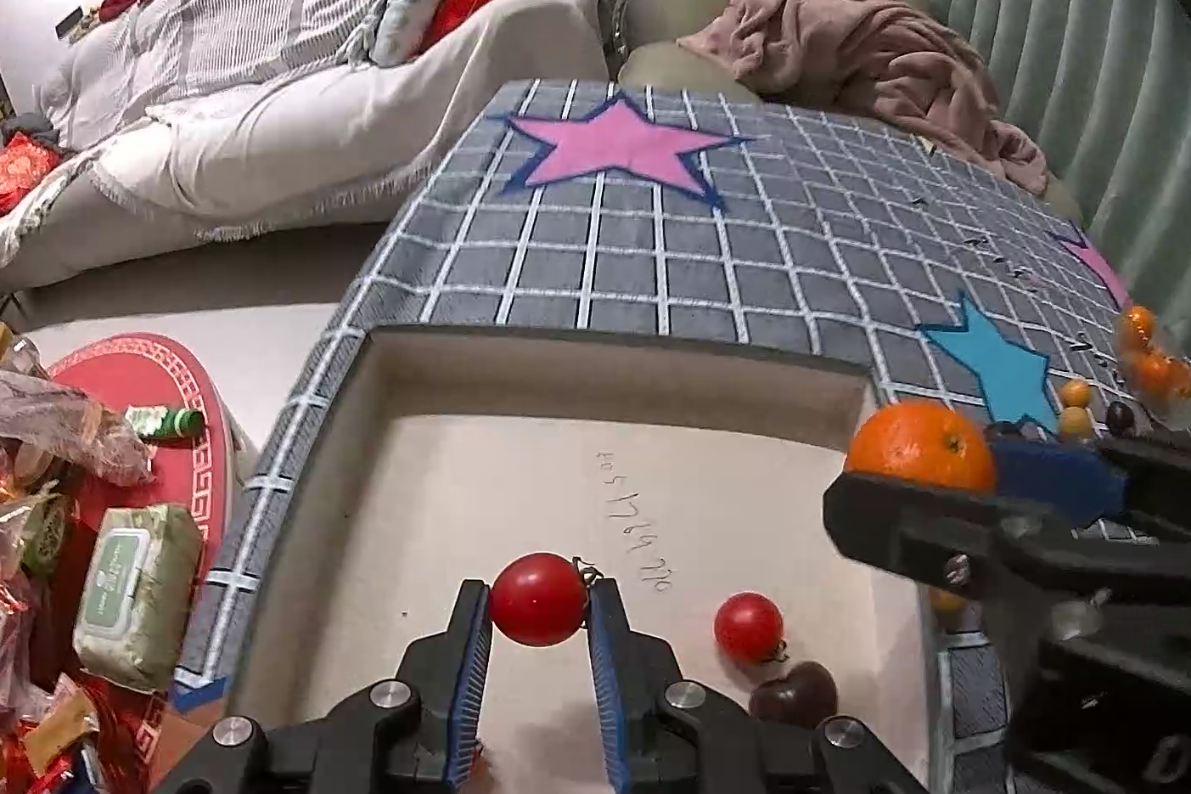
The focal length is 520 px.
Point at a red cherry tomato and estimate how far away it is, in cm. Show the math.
Position in the image: (536, 602)
Edge pixels: (489, 599), (587, 599)
Size in pixels = 587 - 489 = 98 px
True size ≈ 2.2 cm
Depth = focal length × true size / size in pixels = 520 × 2.2 / 98 = 11.7 cm
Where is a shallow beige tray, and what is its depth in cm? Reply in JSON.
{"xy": [683, 468], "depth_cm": 19.5}
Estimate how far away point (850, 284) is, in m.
0.261
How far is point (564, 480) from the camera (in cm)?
19.5
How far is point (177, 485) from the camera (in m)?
0.438
